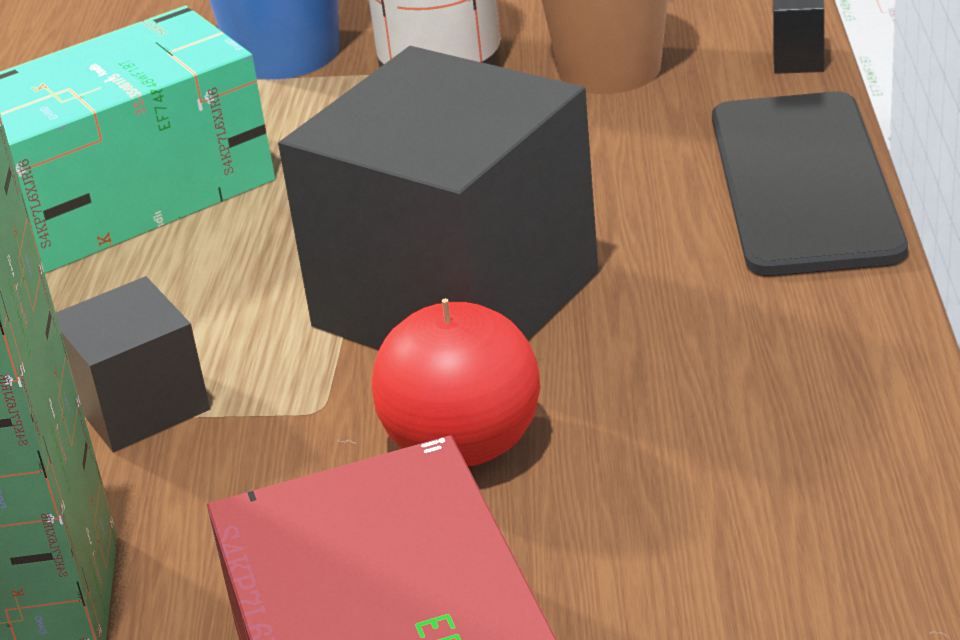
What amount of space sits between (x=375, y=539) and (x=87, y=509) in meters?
0.123

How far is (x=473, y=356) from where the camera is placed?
72.5 centimetres

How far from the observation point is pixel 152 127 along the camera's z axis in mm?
903

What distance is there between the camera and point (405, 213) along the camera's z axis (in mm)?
771

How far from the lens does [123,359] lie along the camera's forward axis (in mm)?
771

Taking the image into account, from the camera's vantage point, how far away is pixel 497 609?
60.5 cm

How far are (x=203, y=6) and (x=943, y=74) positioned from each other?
33.27 inches

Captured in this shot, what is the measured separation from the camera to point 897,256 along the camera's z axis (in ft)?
2.764

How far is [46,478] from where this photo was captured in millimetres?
639

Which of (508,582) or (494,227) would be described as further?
(494,227)

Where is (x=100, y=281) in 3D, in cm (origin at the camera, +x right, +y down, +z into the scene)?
(-17.9, -1.8, 89.7)

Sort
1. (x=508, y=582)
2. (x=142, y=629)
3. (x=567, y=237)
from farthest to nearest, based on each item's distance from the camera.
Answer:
(x=567, y=237) > (x=142, y=629) > (x=508, y=582)

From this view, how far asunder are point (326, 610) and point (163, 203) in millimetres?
364

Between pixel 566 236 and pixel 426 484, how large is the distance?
7.96 inches

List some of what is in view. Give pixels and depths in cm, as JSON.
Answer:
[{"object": "phone", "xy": [806, 185], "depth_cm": 89.1}]

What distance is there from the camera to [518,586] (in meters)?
0.612

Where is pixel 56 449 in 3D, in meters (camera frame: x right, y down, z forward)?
(-0.146, 0.045, 0.656)

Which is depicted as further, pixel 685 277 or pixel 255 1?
pixel 255 1
